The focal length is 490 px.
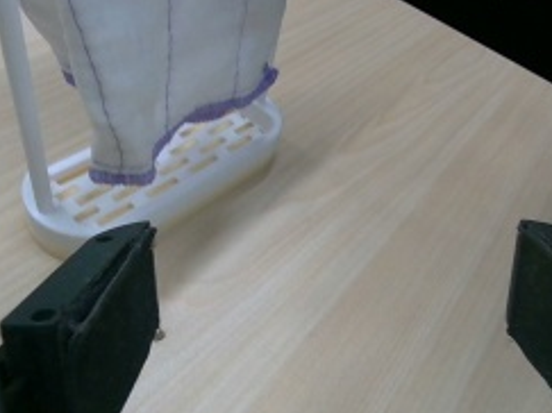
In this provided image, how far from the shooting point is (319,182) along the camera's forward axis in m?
0.328

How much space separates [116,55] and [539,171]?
1.127 feet

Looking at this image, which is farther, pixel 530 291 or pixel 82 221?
pixel 82 221

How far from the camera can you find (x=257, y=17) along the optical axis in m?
0.243

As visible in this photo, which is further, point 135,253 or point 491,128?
point 491,128

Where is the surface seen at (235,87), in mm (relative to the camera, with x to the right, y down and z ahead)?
(-21, -63, 261)

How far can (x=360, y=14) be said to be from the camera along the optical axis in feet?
1.644

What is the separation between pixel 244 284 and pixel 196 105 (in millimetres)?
97

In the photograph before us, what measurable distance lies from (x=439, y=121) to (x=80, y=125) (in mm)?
276

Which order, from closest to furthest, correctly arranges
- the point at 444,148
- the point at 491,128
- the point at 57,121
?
the point at 57,121 < the point at 444,148 < the point at 491,128

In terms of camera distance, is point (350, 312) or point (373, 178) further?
point (373, 178)

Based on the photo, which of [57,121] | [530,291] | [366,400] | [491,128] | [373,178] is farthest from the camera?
[491,128]

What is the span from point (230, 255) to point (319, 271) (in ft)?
0.168

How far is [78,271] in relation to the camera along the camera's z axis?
0.078 meters

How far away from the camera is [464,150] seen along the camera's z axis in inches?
15.21

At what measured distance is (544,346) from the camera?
84 millimetres

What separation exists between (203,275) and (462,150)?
23.8cm

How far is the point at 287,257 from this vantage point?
28.2cm

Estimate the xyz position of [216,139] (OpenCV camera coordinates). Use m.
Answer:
(-0.037, -0.043, 0.317)

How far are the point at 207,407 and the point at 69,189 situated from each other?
13.6 cm

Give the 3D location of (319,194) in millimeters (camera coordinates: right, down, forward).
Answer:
(28, -8, 321)

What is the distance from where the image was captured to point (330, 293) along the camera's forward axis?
27.2 centimetres

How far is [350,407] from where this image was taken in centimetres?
23.2
